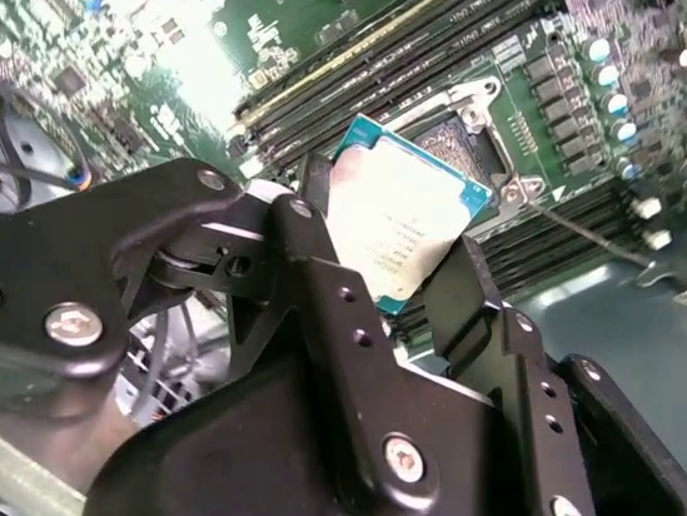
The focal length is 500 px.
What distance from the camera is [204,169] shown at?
10.7 centimetres

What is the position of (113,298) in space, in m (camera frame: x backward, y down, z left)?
(-0.068, 0.006, 0.031)

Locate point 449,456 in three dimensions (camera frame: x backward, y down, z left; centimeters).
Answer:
(-7.5, 3.0, -1.6)

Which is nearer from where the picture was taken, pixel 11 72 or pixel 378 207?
pixel 378 207

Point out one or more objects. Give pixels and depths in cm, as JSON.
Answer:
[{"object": "cpu", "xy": [404, 218], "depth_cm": 14.4}]

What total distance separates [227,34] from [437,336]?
15.9 centimetres

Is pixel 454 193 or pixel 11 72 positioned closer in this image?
pixel 454 193

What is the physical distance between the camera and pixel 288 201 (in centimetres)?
11.2

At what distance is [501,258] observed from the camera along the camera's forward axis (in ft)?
0.865

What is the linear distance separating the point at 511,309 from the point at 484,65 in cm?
13.5

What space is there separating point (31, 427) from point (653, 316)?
25.1 cm

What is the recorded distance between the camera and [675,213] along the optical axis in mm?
250

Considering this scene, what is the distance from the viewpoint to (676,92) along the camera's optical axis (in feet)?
0.718

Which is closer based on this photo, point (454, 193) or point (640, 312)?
point (454, 193)

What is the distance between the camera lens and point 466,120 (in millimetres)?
223

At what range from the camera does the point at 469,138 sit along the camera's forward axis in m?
0.231

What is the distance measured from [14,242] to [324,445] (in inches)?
1.98

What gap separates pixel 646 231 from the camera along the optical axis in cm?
24.2
